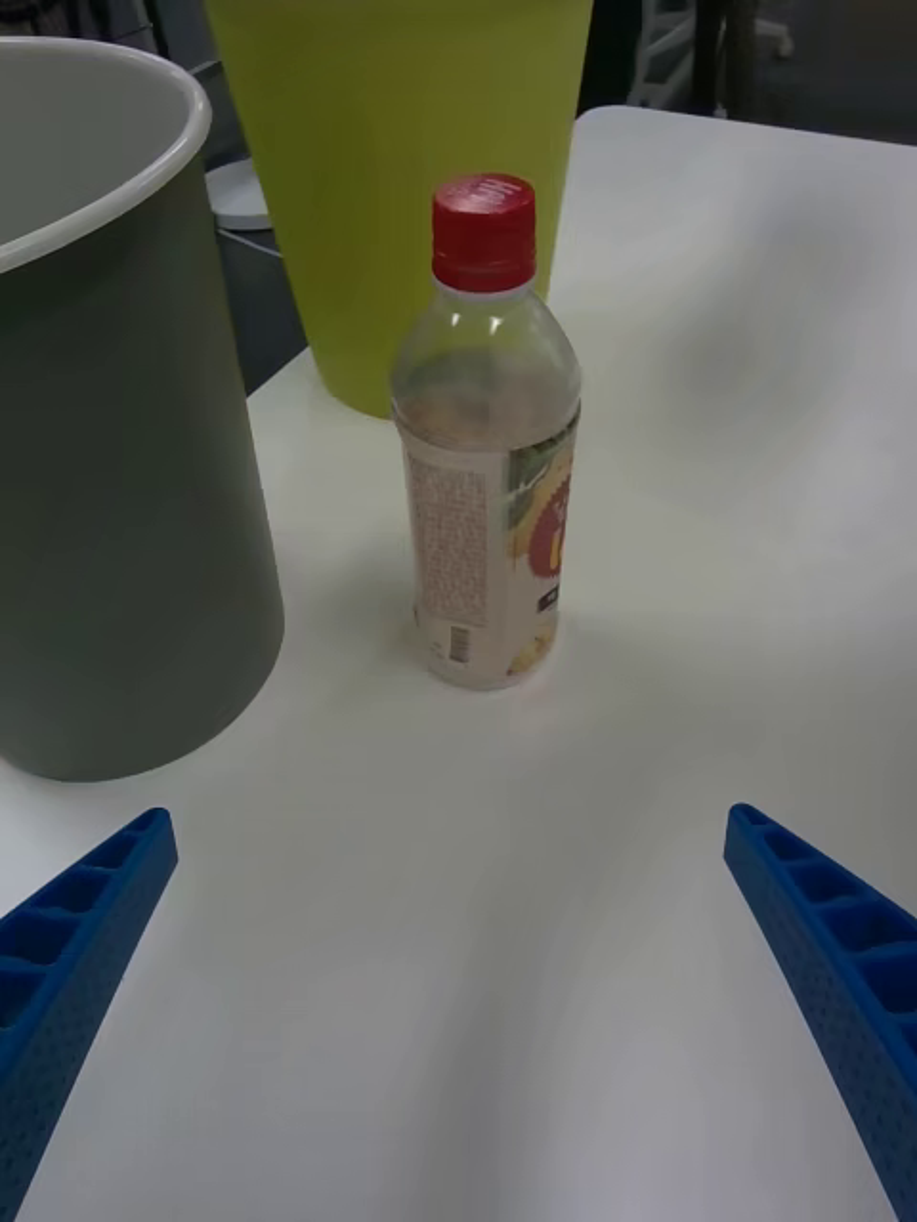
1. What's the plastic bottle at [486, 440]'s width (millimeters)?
Roughly 61 millimeters
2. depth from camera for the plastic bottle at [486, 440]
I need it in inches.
Roughly 9.7 inches
